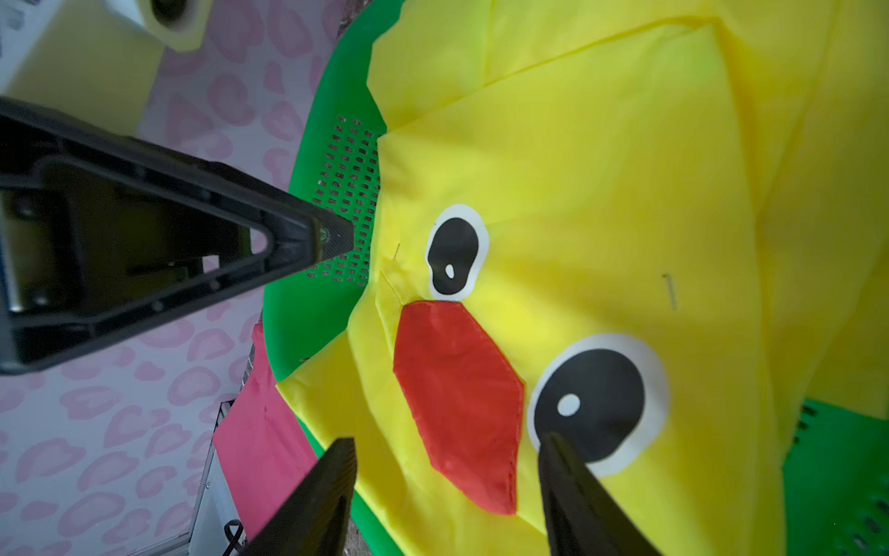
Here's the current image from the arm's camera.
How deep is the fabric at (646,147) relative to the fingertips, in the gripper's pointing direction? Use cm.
6.1 cm.
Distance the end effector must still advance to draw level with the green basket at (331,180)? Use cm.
20.2 cm.
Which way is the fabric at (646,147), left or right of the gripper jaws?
Right.
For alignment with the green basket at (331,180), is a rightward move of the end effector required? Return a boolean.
False
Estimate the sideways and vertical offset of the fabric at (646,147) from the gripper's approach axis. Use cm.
7.5 cm right, then 7.7 cm up.
